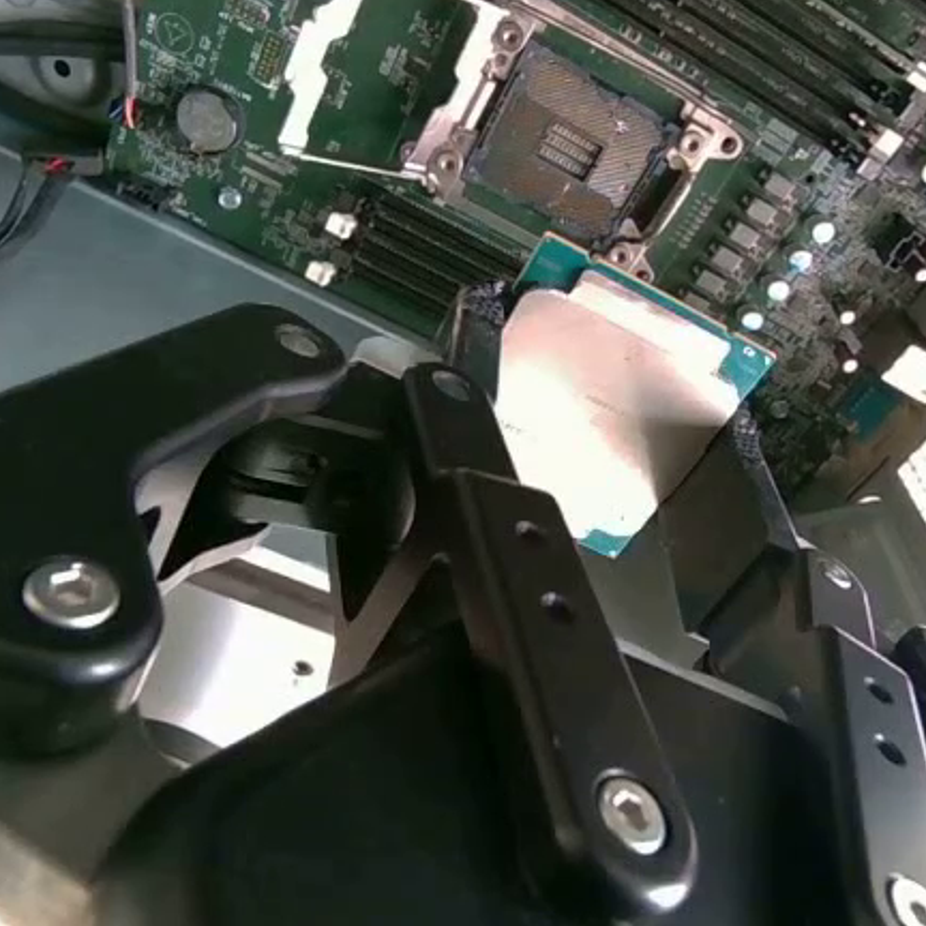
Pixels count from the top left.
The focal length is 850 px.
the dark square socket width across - 5.6 cm.
